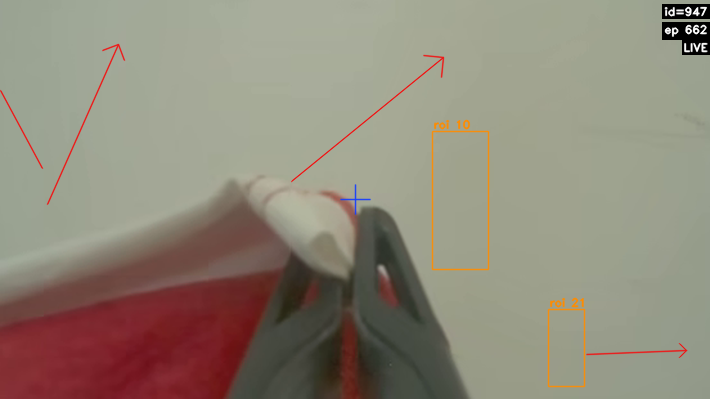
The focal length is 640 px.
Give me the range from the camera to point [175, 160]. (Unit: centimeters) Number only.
47.2

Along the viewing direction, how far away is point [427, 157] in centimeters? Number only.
44.3

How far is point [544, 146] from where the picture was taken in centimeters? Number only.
43.0

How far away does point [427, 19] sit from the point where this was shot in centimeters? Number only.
44.4

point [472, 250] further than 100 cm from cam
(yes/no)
No

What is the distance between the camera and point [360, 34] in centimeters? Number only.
45.1

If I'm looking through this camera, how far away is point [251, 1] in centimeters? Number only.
46.2

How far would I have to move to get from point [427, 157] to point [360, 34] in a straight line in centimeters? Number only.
10.2

